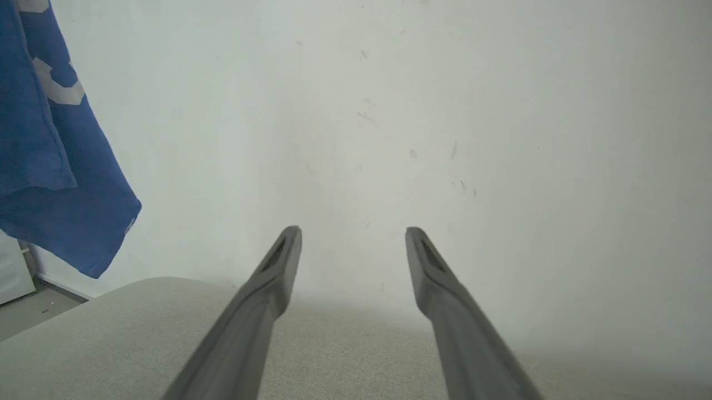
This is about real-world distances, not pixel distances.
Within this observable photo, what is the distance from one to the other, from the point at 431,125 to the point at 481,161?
9.2 cm

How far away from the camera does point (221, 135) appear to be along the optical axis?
595 mm

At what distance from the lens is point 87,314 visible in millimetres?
446

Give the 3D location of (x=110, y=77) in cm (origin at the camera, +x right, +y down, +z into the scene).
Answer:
(-63.4, -32.3, 69.8)

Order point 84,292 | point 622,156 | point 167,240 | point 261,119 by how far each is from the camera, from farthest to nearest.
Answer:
1. point 84,292
2. point 167,240
3. point 261,119
4. point 622,156

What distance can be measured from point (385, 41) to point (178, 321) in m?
0.54

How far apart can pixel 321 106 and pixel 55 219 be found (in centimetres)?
38.8

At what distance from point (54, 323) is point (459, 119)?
72.0 cm

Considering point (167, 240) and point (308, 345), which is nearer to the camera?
point (308, 345)

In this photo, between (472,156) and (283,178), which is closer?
(472,156)

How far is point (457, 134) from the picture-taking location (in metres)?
0.41

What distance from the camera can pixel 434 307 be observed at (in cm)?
8.1

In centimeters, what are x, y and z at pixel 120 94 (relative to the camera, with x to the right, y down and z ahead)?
(-60.1, -27.6, 69.5)

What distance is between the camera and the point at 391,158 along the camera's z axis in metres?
0.46

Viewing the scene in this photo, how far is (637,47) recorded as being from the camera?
0.985ft

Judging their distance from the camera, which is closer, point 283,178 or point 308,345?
point 308,345

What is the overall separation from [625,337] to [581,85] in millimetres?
368

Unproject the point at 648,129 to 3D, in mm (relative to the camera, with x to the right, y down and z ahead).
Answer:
(364, -86, 314)

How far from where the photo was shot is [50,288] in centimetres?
120.1

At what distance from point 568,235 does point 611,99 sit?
0.18 m

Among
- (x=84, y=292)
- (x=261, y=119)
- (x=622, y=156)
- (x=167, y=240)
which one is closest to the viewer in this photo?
(x=622, y=156)

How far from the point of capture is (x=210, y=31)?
0.55 meters

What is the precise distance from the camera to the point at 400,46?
0.41m
